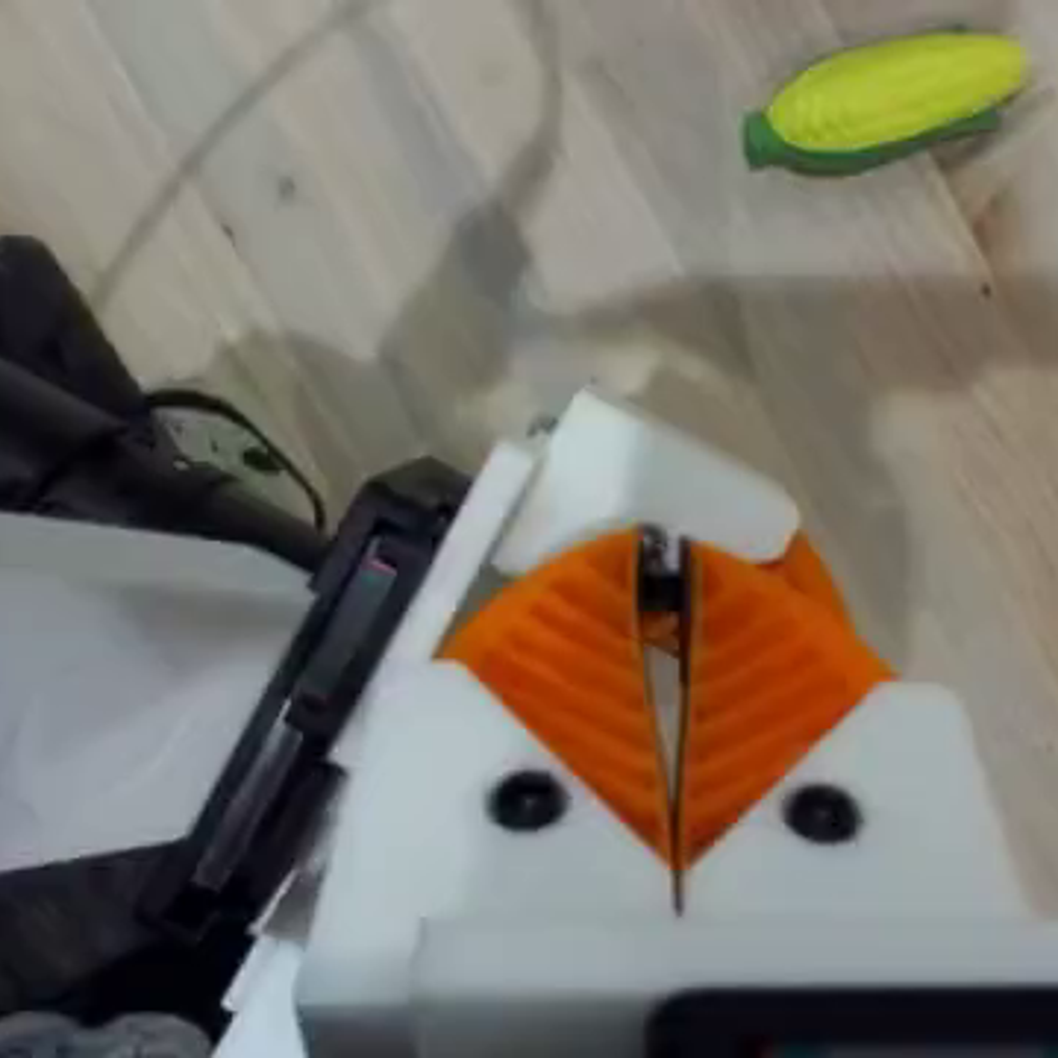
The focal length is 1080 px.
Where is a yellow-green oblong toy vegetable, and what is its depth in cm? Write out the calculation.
Pixel: (886, 101)
Endpoints: (744, 146), (1024, 55)
Apparent size = √((1024 - 744)² + (146 - 55)²) = 294 px
True size ≈ 9.4 cm
Depth = focal length · true size / apparent size = 1080 · 9.4 / 294 = 34.5 cm
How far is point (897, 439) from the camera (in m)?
0.39
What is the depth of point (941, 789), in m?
0.13
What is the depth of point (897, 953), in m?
0.10
